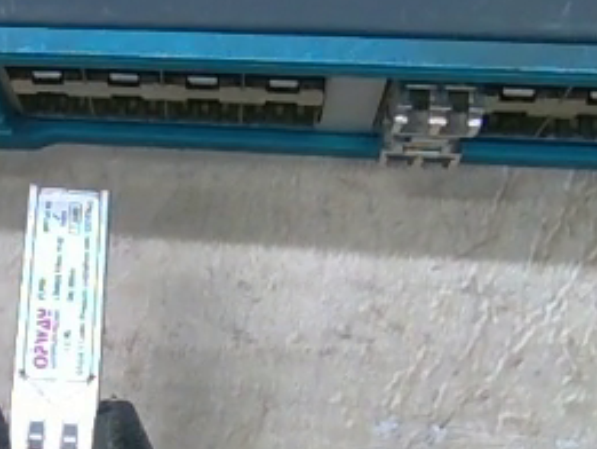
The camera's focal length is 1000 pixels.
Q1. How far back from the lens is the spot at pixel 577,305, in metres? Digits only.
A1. 0.201

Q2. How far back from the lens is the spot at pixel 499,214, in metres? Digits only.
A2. 0.206

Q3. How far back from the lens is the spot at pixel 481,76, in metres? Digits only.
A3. 0.172

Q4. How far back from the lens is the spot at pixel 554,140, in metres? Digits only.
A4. 0.203

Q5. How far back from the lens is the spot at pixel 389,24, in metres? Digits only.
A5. 0.171

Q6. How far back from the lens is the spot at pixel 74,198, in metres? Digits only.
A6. 0.156

